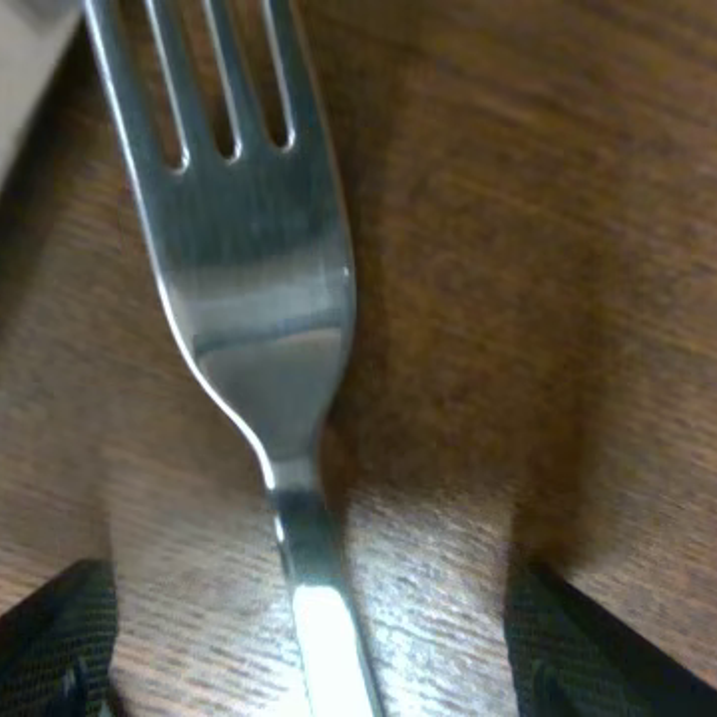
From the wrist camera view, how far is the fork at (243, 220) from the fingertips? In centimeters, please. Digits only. 5.4
